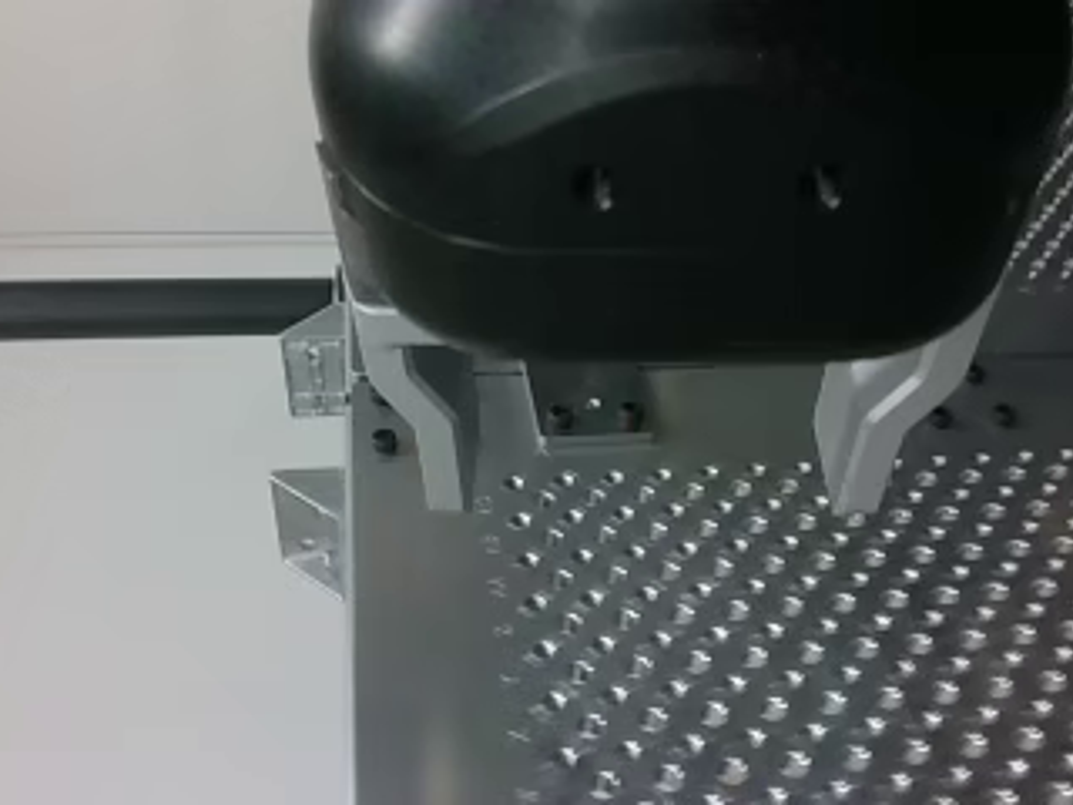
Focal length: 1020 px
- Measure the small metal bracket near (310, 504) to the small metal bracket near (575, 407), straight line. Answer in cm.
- About 11.5 cm.
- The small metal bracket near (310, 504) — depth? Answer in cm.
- About 40.8 cm.
